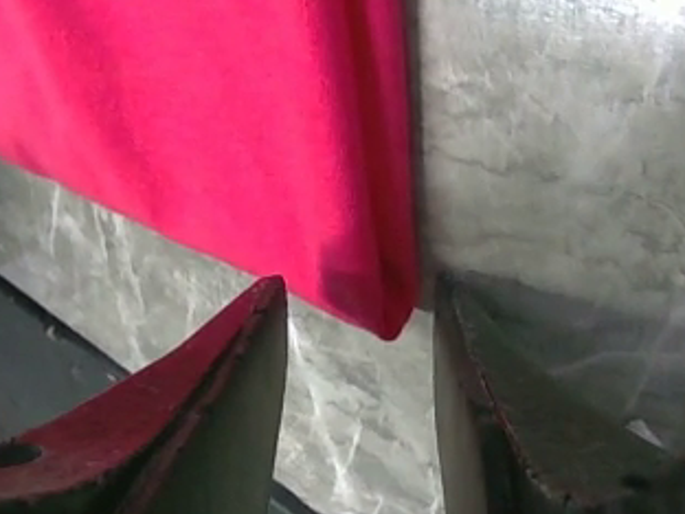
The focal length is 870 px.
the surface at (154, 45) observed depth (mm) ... 167
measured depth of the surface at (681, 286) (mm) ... 114
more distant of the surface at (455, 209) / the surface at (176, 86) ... surface at (176, 86)
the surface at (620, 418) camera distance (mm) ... 133
